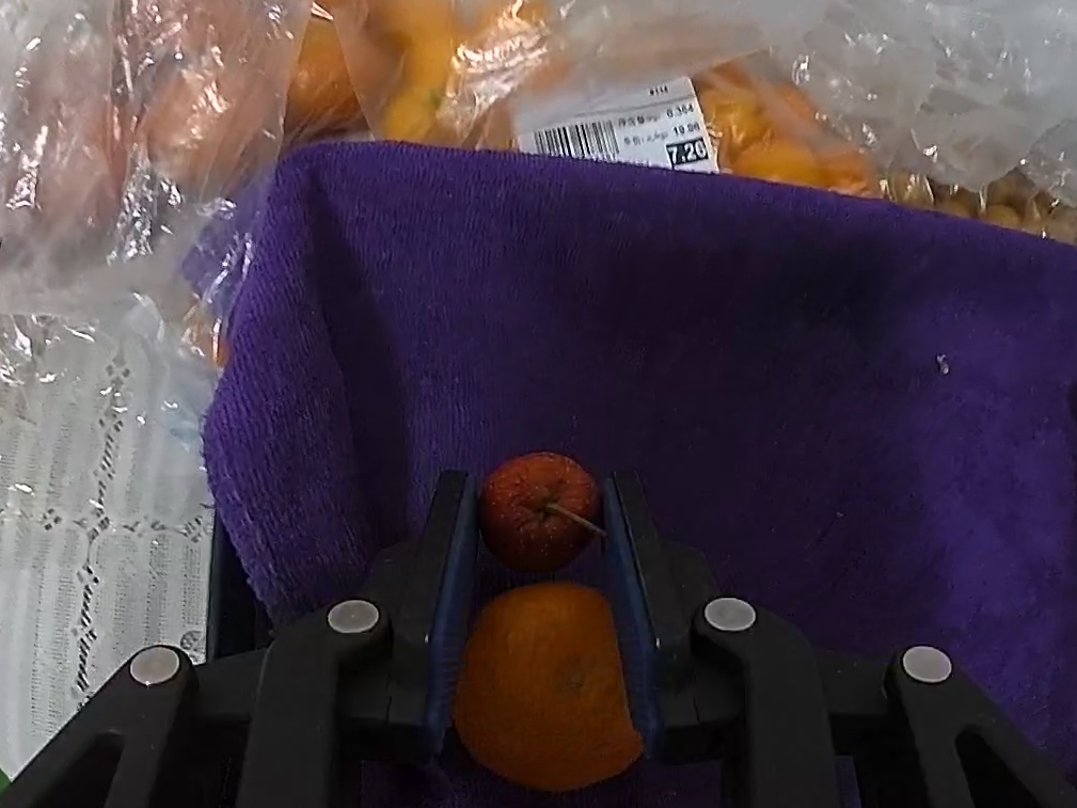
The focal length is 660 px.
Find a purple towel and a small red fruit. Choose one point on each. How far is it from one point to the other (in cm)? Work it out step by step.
Purple towel: at (846, 400), depth ≈ 17.3 cm
Small red fruit: at (538, 510), depth ≈ 11.2 cm
Offset in the image plane ≈ 8.9 cm
Depth offset = 17.3 - 11.2 = 6.1 cm
Total distance = √(offset in the image plane² + depth offset²) = √(8.9² + 6.1²) = 10.8 cm
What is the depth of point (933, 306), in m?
0.195
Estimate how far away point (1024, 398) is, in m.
0.190
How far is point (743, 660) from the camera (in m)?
0.067
